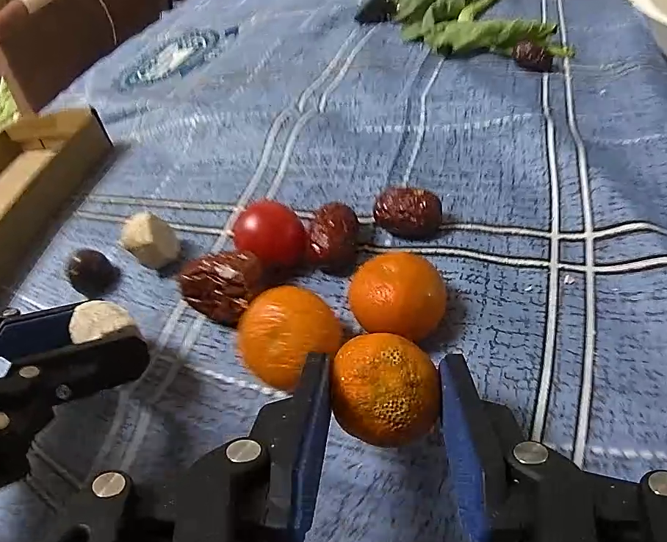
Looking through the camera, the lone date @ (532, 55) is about 0.239 meters away.
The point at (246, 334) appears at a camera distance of 0.148 meters.
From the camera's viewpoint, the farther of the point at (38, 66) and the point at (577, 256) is the point at (38, 66).
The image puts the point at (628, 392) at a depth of 0.121 meters.
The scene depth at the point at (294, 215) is 0.188 meters.
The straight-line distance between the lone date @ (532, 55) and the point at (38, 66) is 1.639 meters.
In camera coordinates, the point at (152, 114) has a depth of 0.344 meters.
